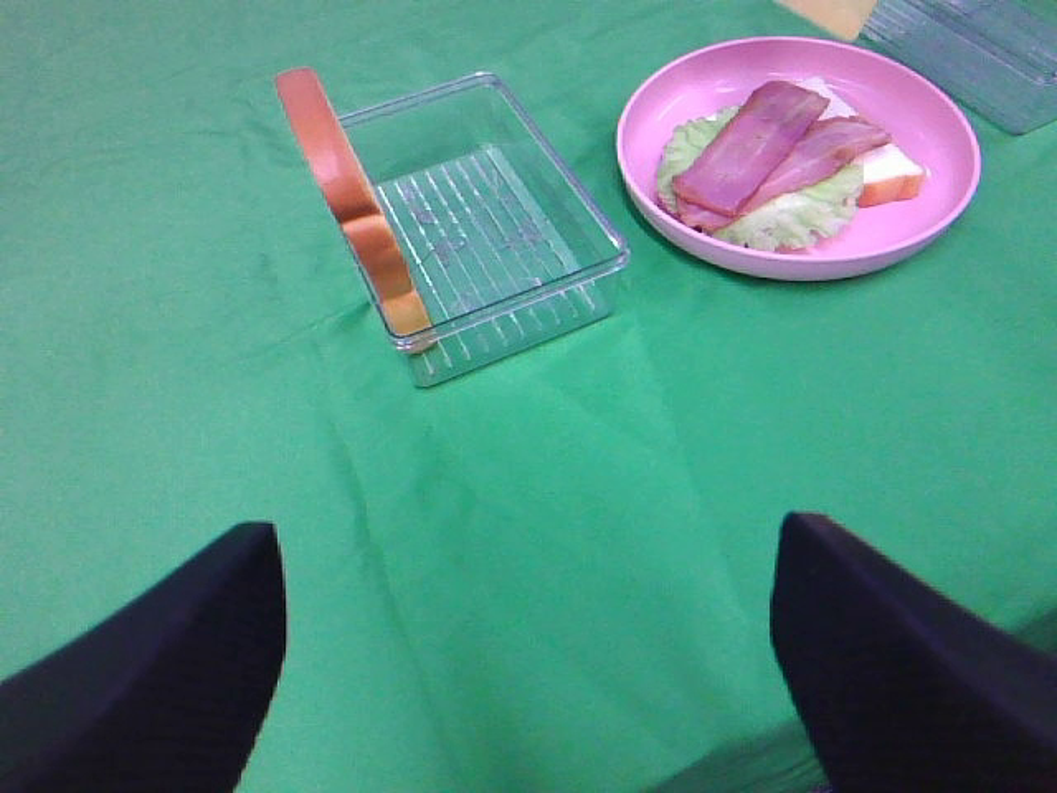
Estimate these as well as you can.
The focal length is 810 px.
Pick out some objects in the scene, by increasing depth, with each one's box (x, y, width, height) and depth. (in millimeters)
lettuce leaf: [656, 107, 208, 144], 462 mm
ham slice: [675, 197, 57, 36], 471 mm
ham slice: [742, 116, 148, 97], 475 mm
ham slice: [672, 81, 157, 137], 482 mm
clear plastic basket: [339, 73, 290, 314], 497 mm
pink plate: [616, 36, 365, 245], 519 mm
clear plastic basket: [862, 0, 195, 134], 576 mm

